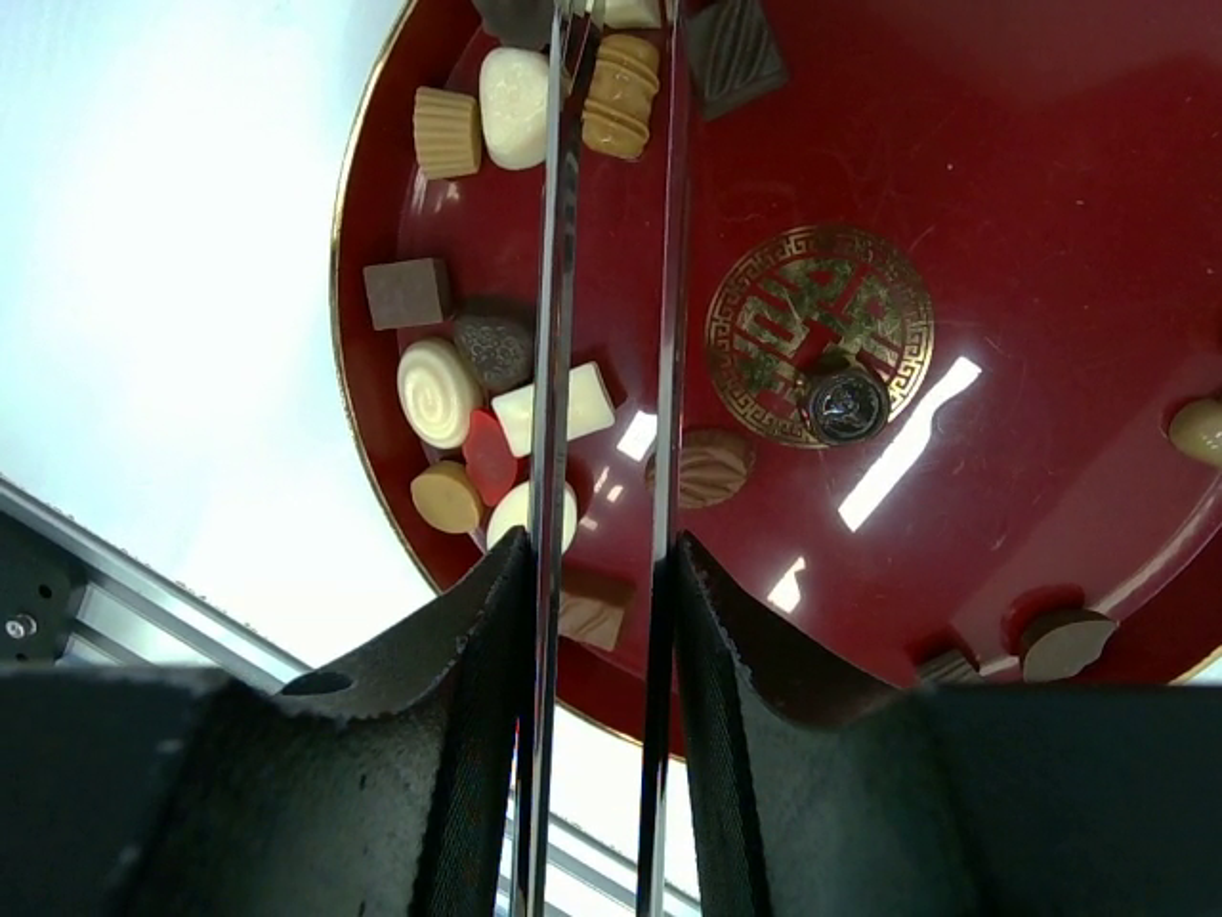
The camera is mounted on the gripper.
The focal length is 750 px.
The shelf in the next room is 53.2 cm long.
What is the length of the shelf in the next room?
The shelf in the next room is 53.2 cm long.

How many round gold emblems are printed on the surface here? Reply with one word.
One

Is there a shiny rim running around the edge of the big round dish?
Yes, a thin gold-coloured one.

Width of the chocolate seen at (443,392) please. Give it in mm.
26

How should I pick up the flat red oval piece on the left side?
Grip it lightly by its edges and lift it slowly so the pieces touching it aren't disturbed.

